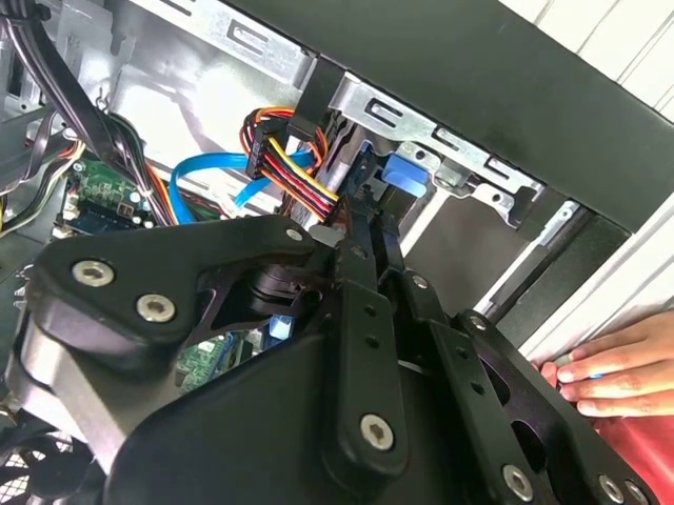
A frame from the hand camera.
Pixel (x=118, y=329) and pixel (x=580, y=327): which is further from the camera? Answer: pixel (x=580, y=327)
Let me know the depth of pixel (x=652, y=74). I need it in centimetres. No need to be exact. Digits only. Answer: 30
Judging from the image, how far is pixel (x=455, y=101) from pixel (x=580, y=327) in centimetres? No need to be exact. Digits only. Answer: 37
How far is pixel (x=652, y=74) away from pixel (x=118, y=329) in centimetres? No need to be exact. Digits only. Answer: 37
is pixel (x=455, y=101) closer than 30 cm to the camera
(Y/N) Answer: Y
How far is pixel (x=122, y=314) from pixel (x=38, y=132) in centimetres? No need to be exact. Digits only. Answer: 21
